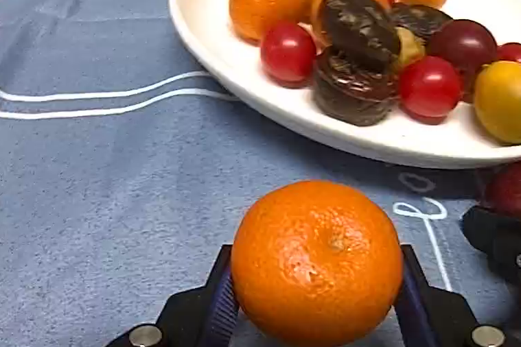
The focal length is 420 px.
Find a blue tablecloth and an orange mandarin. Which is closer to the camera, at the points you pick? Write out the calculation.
Blue tablecloth: pixel (12, 182), depth ≈ 15.0 cm
Orange mandarin: pixel (317, 263), depth ≈ 9.3 cm
Compare the depths: 9.3 < 15.0
Closer to the camera: orange mandarin
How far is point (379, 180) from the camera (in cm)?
18.2
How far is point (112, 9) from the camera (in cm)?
25.0
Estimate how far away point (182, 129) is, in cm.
18.4
